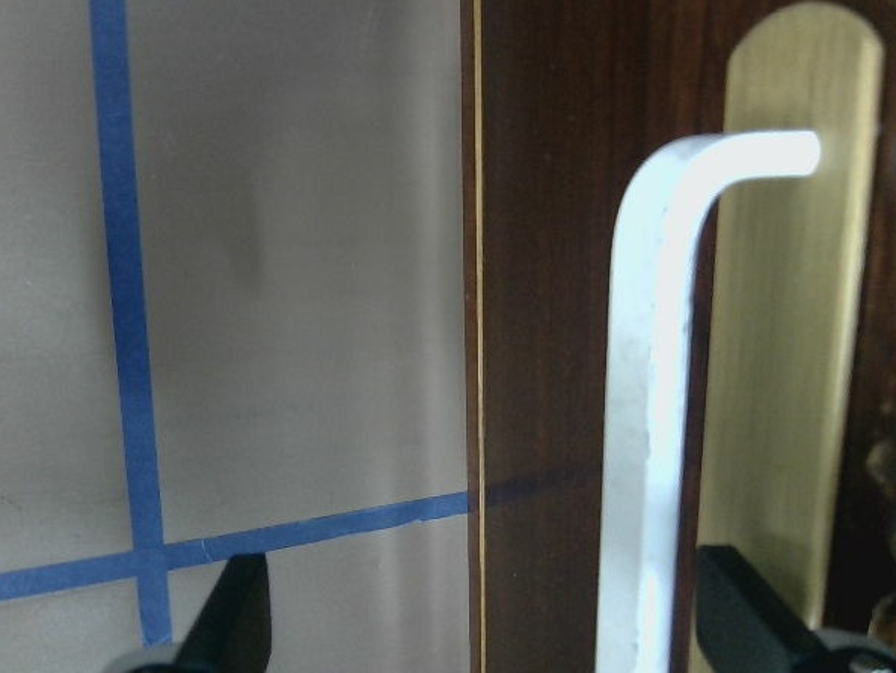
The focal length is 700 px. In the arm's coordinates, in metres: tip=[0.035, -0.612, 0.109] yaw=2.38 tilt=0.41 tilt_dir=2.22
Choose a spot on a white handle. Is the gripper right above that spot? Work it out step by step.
White handle: pixel (668, 198)
Spot straight below the gripper: (340, 420)
Gap right in the picture ≈ 0.010 m
Gap up in the picture ≈ 0.082 m
Picture right, in the arm's axes = (cos(yaw), sin(yaw)) = (cos(2.38), sin(2.38)) = (-0.724, 0.690)
Picture up, in the arm's axes = (-sin(yaw), cos(yaw)) = (-0.690, -0.724)
Move = gap right × picture right + gap up × picture up = 0.010 × (-0.724, 0.690) + 0.082 × (-0.690, -0.724) = (-0.064, -0.052) m
Target = tip + move = (0.035, -0.612) + (-0.064, -0.052) = (-0.029, -0.664) m
Length of the move = √((-0.064)² + (-0.052)²) = 0.082 m
Lined up (within 0.02 m)? 0.082 ≥ 0.02, so no
